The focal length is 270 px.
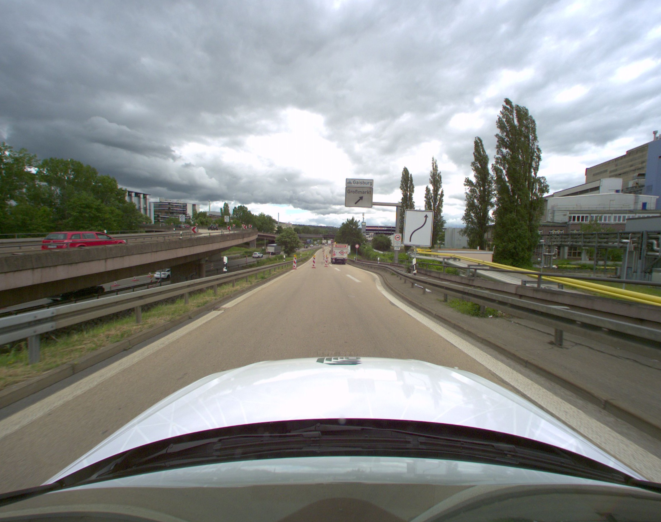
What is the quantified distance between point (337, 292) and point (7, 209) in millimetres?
63993

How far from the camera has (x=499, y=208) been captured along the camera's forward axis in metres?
54.3

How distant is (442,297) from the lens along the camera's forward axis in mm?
8621

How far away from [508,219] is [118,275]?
61.5 meters

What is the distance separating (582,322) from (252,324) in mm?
5687

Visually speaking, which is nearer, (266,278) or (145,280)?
(266,278)

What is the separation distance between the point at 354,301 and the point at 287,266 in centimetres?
2066

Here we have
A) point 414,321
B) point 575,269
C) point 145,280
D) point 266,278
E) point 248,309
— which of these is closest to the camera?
point 414,321

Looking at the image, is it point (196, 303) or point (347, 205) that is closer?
point (196, 303)

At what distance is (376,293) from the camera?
1113cm

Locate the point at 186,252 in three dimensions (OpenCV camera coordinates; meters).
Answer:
(-10.71, -0.63, 20.24)

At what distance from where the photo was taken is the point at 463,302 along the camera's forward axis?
7711 millimetres

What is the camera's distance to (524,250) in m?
52.3

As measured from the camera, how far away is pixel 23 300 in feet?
45.3

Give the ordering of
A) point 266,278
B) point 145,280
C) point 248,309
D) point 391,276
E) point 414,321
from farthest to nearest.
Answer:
point 145,280 → point 391,276 → point 266,278 → point 248,309 → point 414,321

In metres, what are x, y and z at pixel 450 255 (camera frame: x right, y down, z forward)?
(19.45, -0.90, 43.13)

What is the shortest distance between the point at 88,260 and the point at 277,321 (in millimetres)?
12061

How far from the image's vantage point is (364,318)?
6.55 m

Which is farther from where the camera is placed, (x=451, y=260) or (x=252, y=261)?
(x=252, y=261)

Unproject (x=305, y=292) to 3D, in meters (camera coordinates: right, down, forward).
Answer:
(-0.99, 1.28, 11.09)

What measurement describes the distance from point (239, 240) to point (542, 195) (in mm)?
61066

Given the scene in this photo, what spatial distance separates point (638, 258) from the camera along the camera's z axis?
125ft

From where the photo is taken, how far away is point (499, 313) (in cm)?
627
